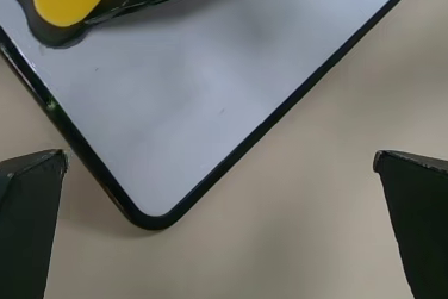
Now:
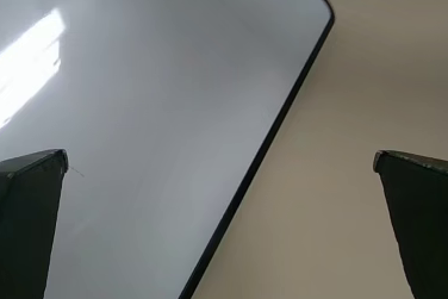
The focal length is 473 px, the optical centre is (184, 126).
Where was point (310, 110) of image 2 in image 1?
[415, 41]
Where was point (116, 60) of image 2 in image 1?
out of view
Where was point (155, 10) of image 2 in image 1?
out of view
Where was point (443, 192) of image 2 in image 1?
on the gripper
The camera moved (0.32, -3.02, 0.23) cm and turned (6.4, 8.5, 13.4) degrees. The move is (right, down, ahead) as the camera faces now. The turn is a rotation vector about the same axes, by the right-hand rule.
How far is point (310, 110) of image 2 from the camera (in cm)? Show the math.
In image 1: (415, 41)
Lens distortion: small
Corrected for the turn = (415, 41) rotated by (-6.4, -8.5, -13.4) degrees = (313, 58)
Disparity in y = 58 - 110 = -52 px
Pixels from centre = 58 - 126 = -68 px
Depth = (focal length × move down - pixels from centre × move ahead) / disparity = (473 × (-3.02) - (-68) × 0.23) / (-52) = (-1428.46 - (-15.64)) / (-52) = -1412.82 / (-52) = 27.2 cm
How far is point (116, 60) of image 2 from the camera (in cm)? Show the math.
In image 1: out of view, so can't triangulate
Depth ≈ 21.0 cm
